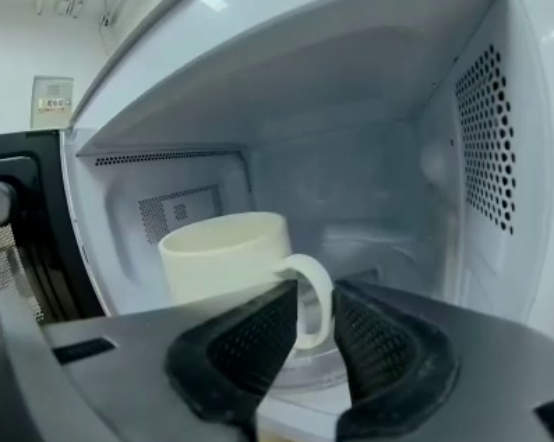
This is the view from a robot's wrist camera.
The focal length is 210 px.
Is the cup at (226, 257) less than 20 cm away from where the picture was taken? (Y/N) Y
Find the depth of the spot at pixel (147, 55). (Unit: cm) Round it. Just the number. 6
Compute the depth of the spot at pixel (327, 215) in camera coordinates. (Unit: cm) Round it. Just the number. 34
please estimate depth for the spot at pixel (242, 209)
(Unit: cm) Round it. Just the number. 38
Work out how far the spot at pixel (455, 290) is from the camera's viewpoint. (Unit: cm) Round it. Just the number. 10
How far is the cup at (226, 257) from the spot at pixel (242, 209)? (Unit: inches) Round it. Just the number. 11
